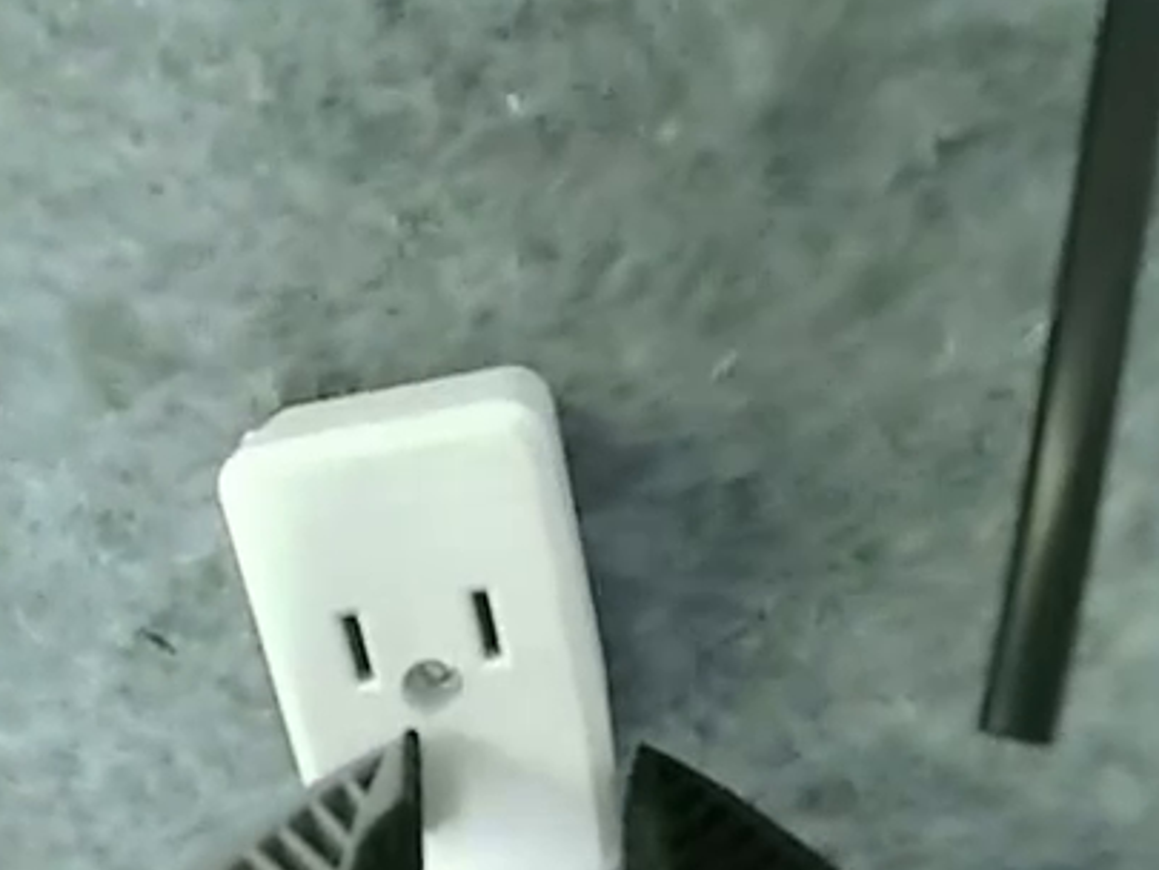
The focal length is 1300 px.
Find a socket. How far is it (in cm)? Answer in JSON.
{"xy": [416, 622], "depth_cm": 11.0}
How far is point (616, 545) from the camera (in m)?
0.119
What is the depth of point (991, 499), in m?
0.118
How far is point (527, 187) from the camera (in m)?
0.109
